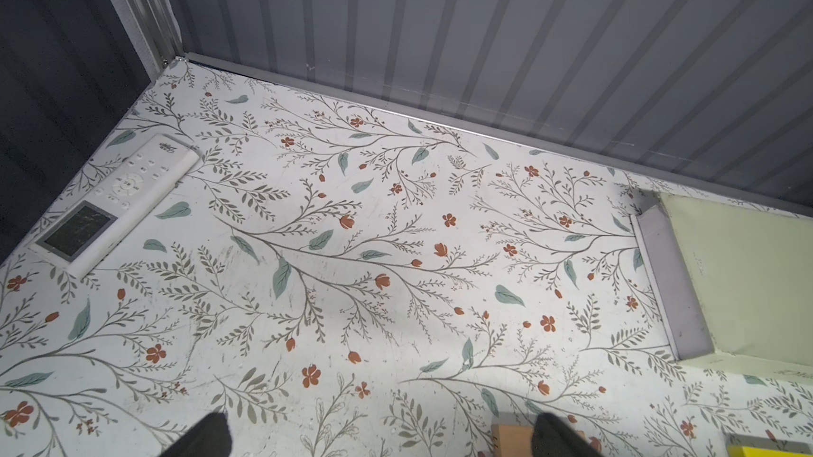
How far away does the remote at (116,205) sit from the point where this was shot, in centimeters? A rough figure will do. 30 cm, roughly.
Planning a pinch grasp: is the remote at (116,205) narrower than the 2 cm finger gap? No
